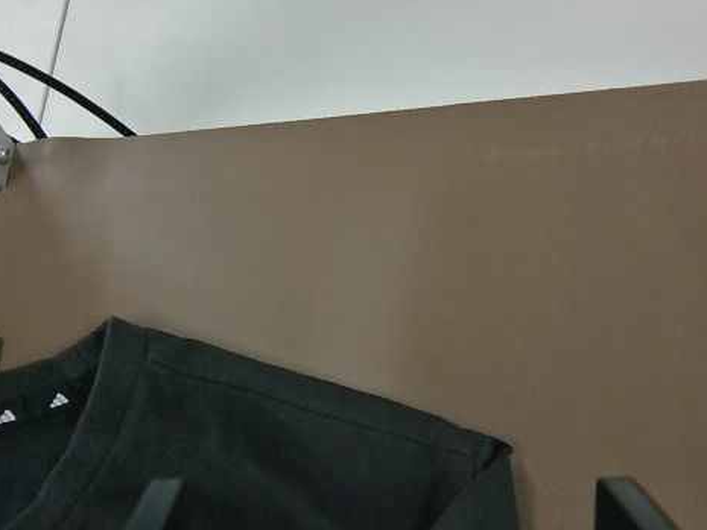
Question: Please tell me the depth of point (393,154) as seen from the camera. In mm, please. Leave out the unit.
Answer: 319

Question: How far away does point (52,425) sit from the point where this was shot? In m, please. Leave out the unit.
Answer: 0.264

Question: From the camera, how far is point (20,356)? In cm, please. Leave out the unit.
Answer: 28.7

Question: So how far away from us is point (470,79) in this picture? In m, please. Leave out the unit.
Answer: 0.436

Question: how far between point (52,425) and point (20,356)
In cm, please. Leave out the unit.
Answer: 4.1

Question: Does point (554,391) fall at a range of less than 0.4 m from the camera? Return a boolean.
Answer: true

